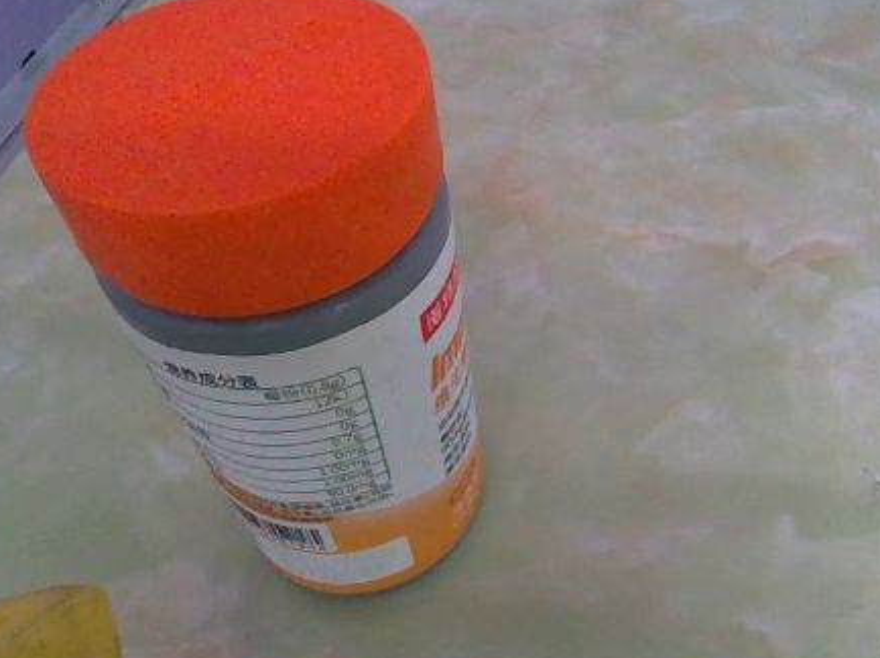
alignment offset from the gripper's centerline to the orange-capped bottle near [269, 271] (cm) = left by 2.9, up by 3.2
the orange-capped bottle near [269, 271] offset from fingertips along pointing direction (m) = 0.018
